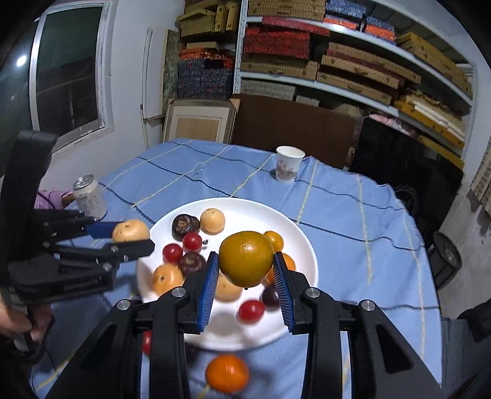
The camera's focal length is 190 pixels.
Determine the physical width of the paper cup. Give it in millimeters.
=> 59
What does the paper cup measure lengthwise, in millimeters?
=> 95
